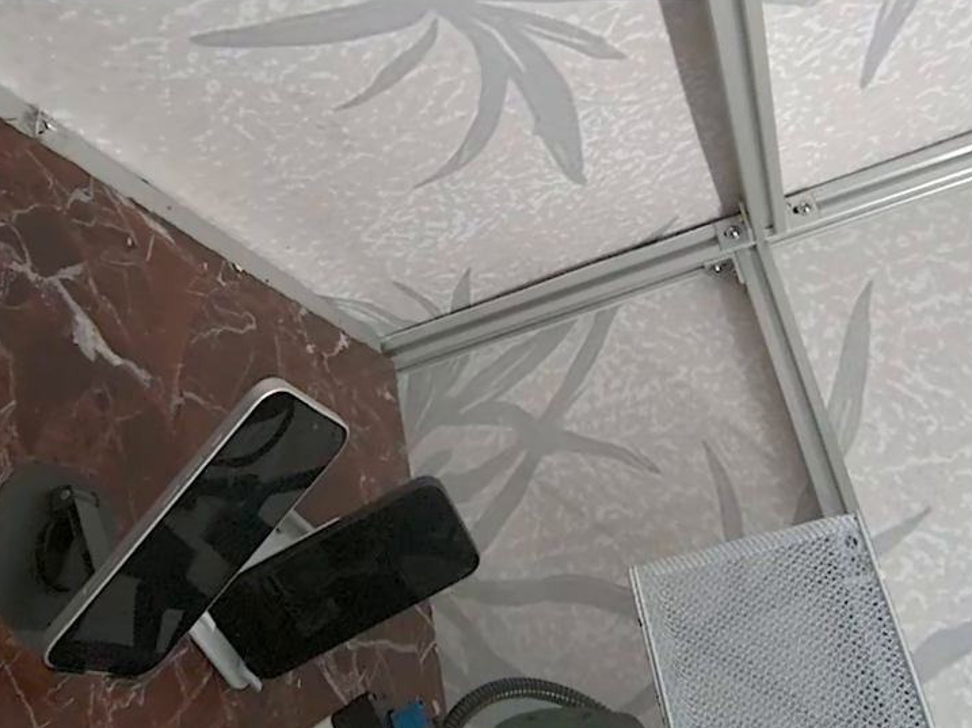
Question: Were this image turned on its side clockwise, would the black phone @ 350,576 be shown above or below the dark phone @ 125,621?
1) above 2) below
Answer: 2

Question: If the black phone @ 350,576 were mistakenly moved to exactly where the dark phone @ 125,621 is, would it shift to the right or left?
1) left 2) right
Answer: 1

